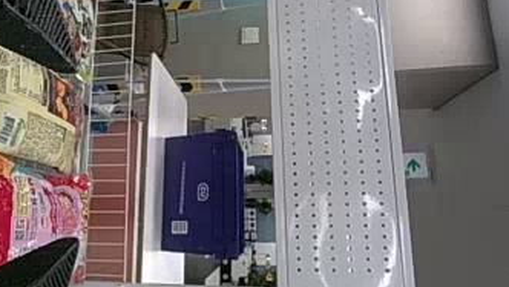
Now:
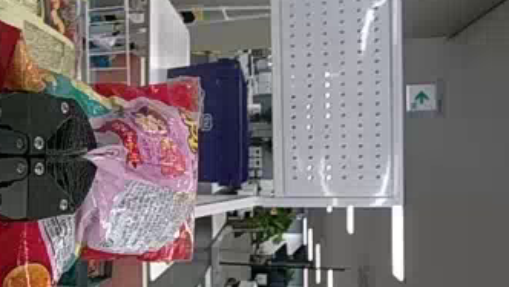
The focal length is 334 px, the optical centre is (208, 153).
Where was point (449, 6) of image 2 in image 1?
[432, 83]
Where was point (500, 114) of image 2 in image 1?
[493, 185]
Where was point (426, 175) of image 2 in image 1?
[426, 244]
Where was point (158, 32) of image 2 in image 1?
[158, 103]
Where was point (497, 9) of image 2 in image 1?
[476, 87]
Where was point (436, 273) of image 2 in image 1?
out of view
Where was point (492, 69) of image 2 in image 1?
[479, 141]
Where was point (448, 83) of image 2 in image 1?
[438, 152]
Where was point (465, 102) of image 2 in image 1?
[457, 171]
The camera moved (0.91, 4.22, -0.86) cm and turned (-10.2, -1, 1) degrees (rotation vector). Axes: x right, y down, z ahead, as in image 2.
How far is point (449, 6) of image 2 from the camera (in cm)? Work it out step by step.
Same point in image 1: (432, 83)
Lens distortion: small
Corrected for the turn = (432, 83) rotated by (10.2, 1, -1) degrees = (452, 12)
Disparity in y = 12 − 6 = 6 px, too small to triangulate
Estimated depth ≈ 213.7 cm
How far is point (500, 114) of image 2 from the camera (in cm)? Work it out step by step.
Same point in image 1: (493, 185)
Lens distortion: small
Corrected for the turn = (493, 185) rotated by (10.2, 1, -1) degrees = (503, 120)
Disparity in y = 120 − 114 = 6 px, too small to triangulate
Estimated depth ≈ 206.4 cm
